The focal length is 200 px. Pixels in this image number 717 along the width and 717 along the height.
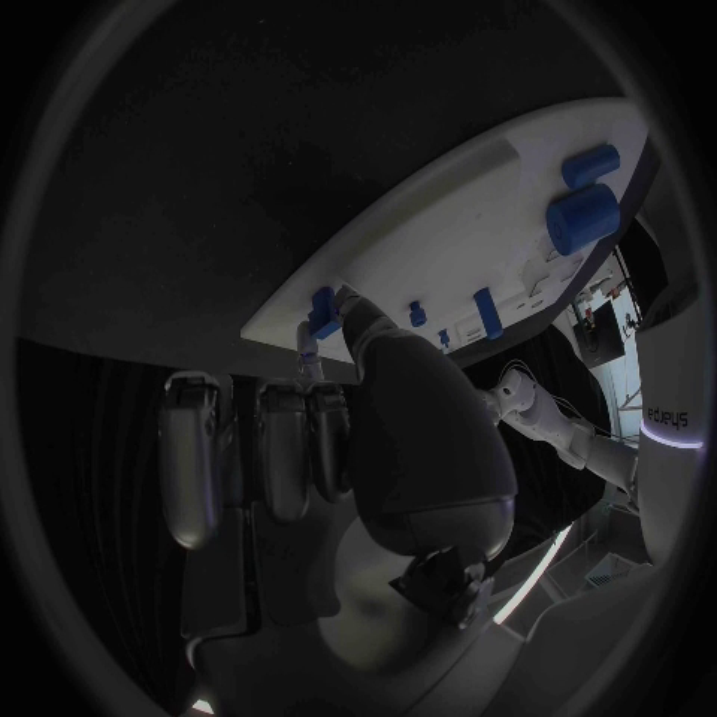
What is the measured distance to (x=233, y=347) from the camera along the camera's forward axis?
0.190 metres

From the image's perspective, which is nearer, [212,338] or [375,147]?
[375,147]

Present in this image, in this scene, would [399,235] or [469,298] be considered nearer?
[399,235]

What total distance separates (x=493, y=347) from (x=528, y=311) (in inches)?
11.41

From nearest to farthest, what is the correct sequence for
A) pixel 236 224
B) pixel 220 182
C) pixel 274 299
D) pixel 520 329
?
pixel 220 182 < pixel 236 224 < pixel 274 299 < pixel 520 329

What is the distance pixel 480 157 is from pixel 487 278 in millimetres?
100

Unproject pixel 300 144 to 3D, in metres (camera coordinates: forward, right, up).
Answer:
(0.064, -0.022, 0.071)

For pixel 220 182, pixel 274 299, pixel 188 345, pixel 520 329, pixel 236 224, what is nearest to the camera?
pixel 220 182

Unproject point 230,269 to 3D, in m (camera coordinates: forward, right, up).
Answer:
(0.109, -0.079, 0.045)

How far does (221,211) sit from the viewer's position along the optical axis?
0.250 feet

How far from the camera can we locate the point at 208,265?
99 mm

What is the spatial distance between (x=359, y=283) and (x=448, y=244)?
58 mm

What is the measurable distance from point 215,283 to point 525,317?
50.1cm

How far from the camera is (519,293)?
0.726 ft

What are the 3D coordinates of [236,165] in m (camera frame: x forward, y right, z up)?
(0.062, -0.050, 0.066)

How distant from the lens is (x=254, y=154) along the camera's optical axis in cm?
6.1

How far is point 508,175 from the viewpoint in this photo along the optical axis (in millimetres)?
65

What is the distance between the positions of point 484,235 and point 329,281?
0.346ft

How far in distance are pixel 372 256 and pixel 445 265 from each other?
5.5cm

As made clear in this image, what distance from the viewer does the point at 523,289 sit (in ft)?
0.693

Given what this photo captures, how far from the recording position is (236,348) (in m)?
0.195

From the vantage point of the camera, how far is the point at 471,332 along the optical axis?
0.301 metres
